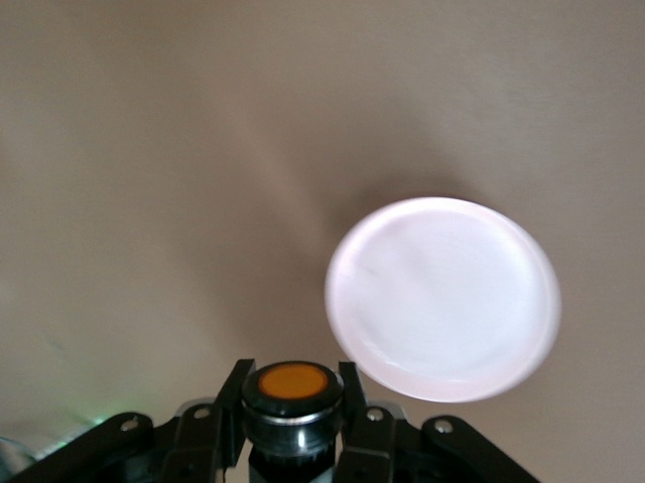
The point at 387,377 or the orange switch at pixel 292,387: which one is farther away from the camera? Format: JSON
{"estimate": "point at 387,377"}

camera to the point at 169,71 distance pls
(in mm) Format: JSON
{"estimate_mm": 365}

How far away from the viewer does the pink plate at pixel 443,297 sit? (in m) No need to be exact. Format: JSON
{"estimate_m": 0.33}

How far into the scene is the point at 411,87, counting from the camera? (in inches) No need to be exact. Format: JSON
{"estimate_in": 12}

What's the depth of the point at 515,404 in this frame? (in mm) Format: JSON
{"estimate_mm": 343}

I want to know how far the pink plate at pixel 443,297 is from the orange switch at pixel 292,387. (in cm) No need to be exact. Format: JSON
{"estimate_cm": 23}

